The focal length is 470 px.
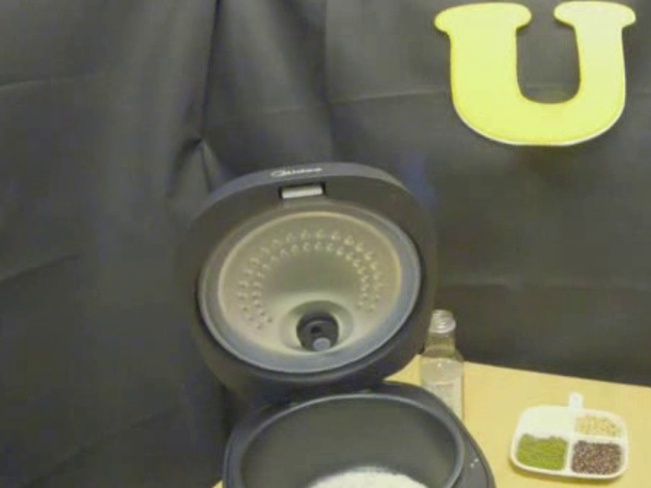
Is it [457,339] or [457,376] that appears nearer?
[457,376]

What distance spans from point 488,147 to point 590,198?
20.1 cm

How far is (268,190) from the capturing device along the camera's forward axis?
36.9 cm

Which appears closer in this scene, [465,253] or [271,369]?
[271,369]

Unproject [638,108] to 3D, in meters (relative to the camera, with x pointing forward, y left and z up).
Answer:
(0.618, -0.487, 0.291)

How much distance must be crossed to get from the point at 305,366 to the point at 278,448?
0.334 ft

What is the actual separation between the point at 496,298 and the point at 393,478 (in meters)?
0.458

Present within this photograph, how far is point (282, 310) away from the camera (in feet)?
1.493

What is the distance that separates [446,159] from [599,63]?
0.336m

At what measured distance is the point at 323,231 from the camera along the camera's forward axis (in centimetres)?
41.1

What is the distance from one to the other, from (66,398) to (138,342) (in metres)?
0.203

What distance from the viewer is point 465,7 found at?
738mm

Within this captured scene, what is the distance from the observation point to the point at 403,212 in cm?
39.7

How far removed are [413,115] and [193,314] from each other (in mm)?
590

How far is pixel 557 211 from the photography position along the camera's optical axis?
28.12 inches

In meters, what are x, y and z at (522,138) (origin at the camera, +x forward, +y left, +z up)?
(0.723, -0.317, 0.216)

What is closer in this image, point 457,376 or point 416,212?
point 416,212

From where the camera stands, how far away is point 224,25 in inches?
38.09

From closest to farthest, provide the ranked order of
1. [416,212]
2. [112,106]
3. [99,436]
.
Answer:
[416,212], [99,436], [112,106]

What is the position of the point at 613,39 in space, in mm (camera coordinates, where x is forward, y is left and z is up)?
(612, -439, 431)

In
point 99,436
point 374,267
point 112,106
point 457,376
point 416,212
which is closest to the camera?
point 416,212

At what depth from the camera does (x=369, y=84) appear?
854mm

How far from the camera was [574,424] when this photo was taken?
55.1 centimetres
